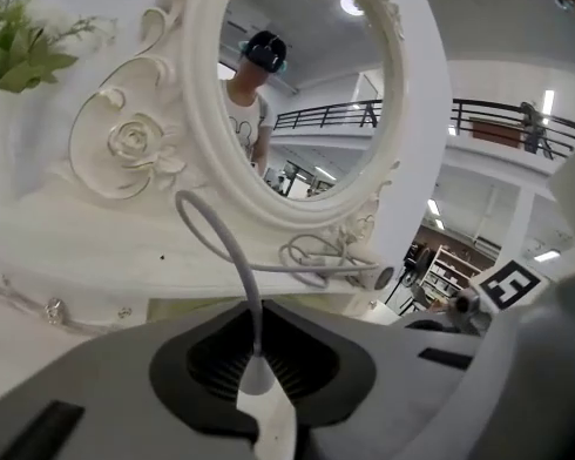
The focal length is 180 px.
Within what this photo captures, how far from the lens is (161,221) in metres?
0.20

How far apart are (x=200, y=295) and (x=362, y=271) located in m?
0.30

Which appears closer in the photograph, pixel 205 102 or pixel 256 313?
pixel 256 313

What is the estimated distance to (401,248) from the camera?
0.92 metres

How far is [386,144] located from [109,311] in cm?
61.8

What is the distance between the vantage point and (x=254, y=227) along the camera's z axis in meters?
0.29

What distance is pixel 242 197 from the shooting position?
0.819ft

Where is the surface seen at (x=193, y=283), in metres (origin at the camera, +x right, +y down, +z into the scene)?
(-0.087, 0.052, 0.149)

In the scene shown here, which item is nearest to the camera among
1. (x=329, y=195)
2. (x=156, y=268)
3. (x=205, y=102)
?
(x=156, y=268)

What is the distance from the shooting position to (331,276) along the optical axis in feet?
1.06

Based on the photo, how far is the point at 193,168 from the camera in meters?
0.20

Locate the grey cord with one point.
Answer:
(221, 251)

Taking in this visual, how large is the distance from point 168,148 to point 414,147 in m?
0.73

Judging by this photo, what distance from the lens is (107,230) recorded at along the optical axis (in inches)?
5.14

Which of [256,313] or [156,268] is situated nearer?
[256,313]

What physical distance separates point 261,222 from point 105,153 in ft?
0.79

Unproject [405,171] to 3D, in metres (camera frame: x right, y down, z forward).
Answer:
(0.410, -0.187, 0.548)

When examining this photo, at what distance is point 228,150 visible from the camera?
0.21 metres
